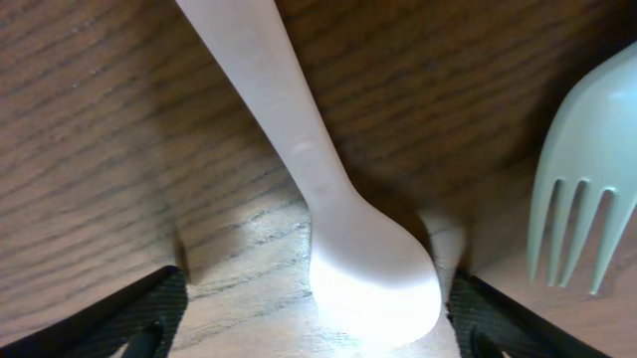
**Please say distance from gripper finger tip until the white utensil at 589,152. Answer in a sentence.**
It's 7.7 centimetres.

